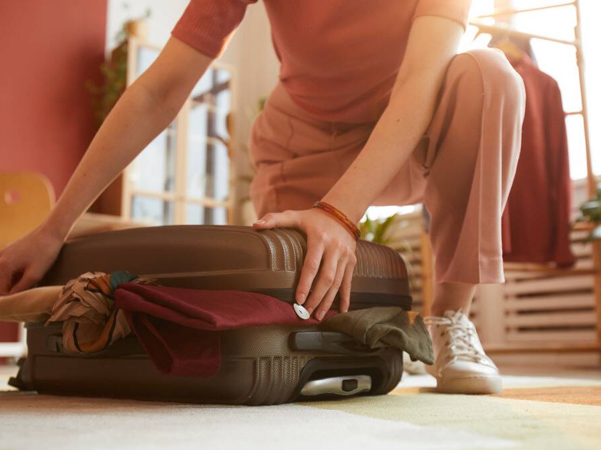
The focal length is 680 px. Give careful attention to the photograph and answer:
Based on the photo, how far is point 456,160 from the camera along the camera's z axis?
1.06 meters

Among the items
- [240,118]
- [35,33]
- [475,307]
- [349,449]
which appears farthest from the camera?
[240,118]

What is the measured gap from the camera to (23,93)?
376cm

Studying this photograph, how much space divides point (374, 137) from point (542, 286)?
7.48 ft

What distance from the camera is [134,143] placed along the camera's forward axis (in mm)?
1079

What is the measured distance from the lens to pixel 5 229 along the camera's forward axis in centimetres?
279

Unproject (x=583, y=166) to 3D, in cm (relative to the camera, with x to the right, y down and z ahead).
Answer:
(115, -24, 273)

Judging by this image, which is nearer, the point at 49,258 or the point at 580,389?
the point at 49,258

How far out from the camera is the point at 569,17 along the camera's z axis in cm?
290

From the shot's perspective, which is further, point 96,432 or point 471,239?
point 471,239

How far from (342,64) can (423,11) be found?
0.65 ft

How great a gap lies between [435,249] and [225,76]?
3.43 metres

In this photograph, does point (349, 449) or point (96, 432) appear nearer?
point (349, 449)

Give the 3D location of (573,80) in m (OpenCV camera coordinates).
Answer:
(1.18, -0.63, 2.93)

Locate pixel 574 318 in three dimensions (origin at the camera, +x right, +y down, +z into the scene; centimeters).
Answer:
(115, 39, 284)

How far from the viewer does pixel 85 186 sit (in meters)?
1.05

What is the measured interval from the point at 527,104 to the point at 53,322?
1.91 meters

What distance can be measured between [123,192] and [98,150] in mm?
2795

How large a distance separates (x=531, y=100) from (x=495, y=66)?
1.43 metres

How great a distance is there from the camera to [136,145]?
108 cm

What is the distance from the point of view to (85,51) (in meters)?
4.01

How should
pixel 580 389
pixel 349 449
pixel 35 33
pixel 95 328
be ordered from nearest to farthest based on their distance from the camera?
pixel 349 449, pixel 95 328, pixel 580 389, pixel 35 33

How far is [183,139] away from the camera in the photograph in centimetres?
407
